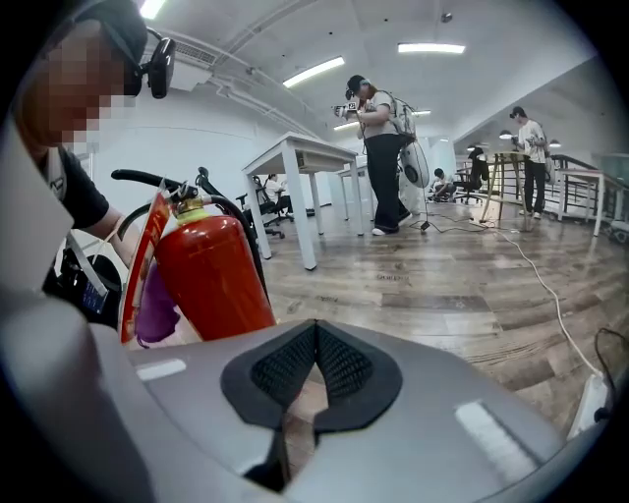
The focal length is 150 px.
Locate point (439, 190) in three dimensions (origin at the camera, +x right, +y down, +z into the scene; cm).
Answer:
(275.0, -129.5, 270.8)

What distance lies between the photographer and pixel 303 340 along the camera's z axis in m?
0.090

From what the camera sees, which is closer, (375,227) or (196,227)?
(196,227)

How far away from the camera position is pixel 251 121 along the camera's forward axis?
2.689 m

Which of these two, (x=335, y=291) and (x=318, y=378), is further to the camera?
(x=335, y=291)

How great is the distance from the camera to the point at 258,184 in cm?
293.4

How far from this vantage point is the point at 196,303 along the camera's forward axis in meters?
0.138

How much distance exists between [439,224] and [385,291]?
1.268 metres

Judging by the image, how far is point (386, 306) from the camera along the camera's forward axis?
0.504m

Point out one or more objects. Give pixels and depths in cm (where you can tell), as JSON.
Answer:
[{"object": "person", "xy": [381, 146], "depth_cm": 101.2}, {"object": "pedestal fan", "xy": [417, 167]}, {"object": "white table", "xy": [295, 158], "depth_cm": 71.2}]

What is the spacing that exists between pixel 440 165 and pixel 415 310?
19.067 feet

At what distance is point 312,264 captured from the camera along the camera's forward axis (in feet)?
2.893

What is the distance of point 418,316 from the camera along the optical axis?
0.419m

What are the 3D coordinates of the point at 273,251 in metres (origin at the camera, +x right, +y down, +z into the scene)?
(-0.434, 0.038, 1.403)

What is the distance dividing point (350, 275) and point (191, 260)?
2.308 ft

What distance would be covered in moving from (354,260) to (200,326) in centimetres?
84.3

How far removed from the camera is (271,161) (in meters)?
0.830

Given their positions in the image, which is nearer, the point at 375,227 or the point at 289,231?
the point at 375,227
